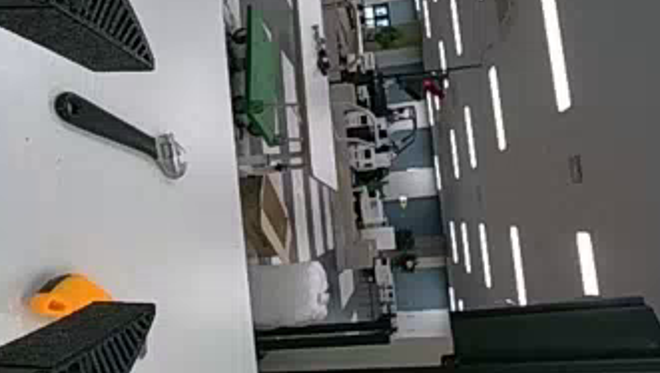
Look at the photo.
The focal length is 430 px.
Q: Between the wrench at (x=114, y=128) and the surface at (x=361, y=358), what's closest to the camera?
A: the wrench at (x=114, y=128)
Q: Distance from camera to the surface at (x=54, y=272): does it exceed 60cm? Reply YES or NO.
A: NO
